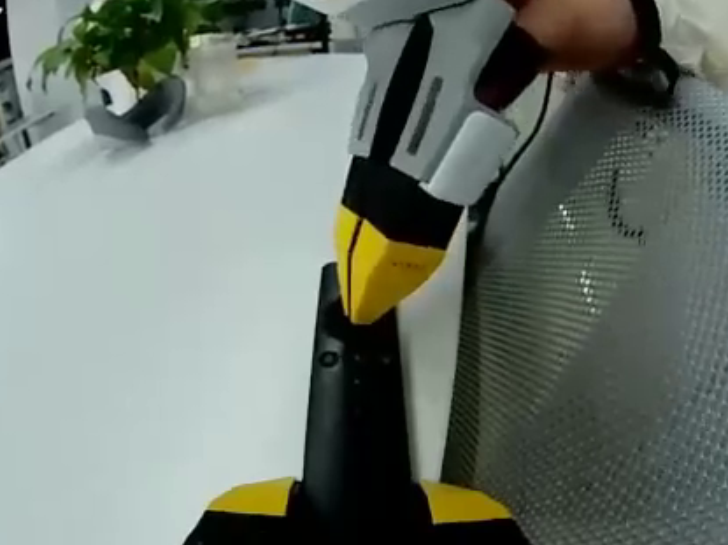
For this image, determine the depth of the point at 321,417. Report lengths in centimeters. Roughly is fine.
The depth is 13 cm.
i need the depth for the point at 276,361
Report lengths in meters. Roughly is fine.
I'd say 0.17 m.
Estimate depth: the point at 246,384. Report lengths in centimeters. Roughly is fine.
Maybe 15 cm.
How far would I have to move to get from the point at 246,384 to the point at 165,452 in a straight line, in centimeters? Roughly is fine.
Best guess: 5 cm.
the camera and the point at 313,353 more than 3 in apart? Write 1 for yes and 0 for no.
1
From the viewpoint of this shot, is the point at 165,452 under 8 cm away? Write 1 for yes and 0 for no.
0
